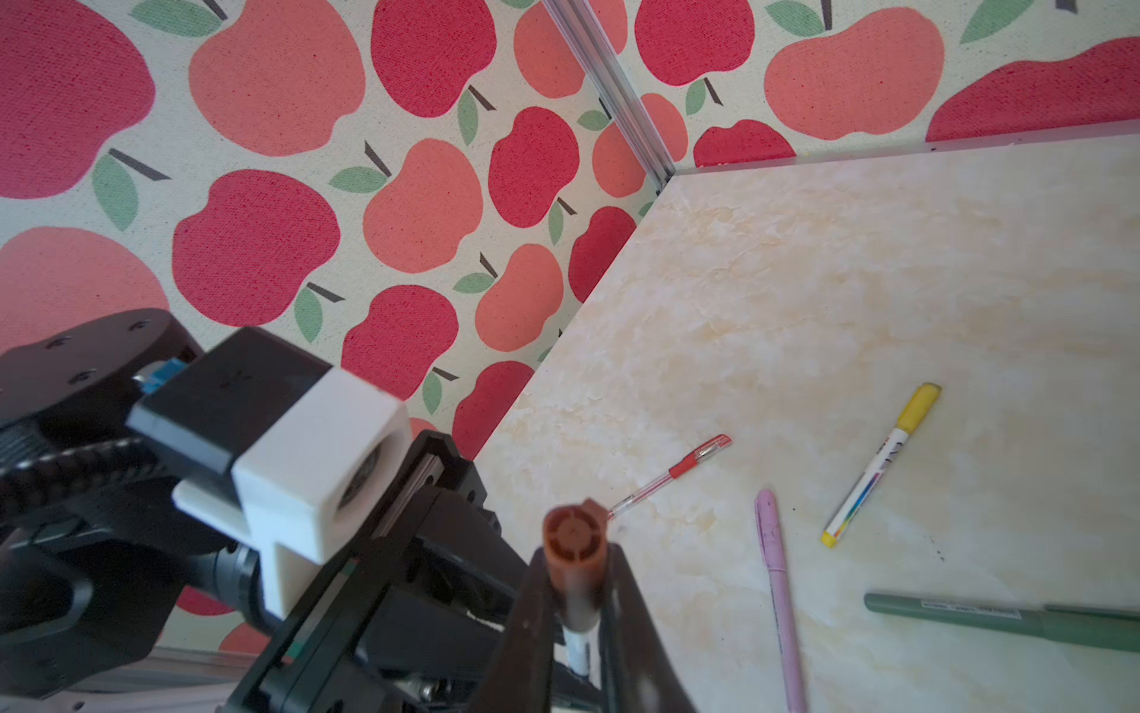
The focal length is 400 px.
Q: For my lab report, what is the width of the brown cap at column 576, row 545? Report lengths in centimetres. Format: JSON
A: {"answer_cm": 1}
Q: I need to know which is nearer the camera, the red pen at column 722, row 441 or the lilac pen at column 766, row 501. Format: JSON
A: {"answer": "lilac pen"}
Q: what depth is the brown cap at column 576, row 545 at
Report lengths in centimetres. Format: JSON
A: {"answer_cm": 7}
